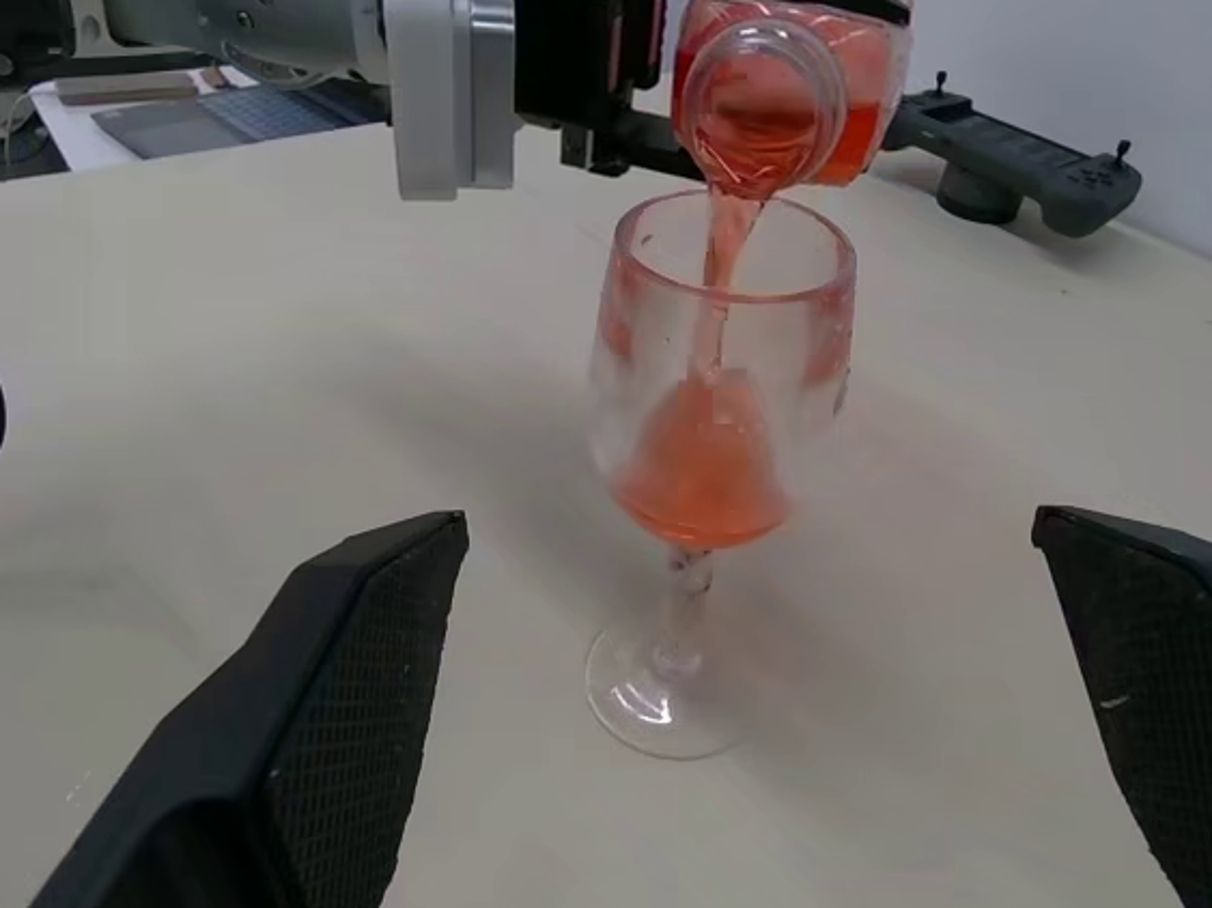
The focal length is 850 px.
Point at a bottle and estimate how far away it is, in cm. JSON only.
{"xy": [786, 87], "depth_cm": 19.5}
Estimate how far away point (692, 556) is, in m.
0.257
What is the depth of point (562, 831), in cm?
26.1
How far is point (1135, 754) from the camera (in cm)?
8.2
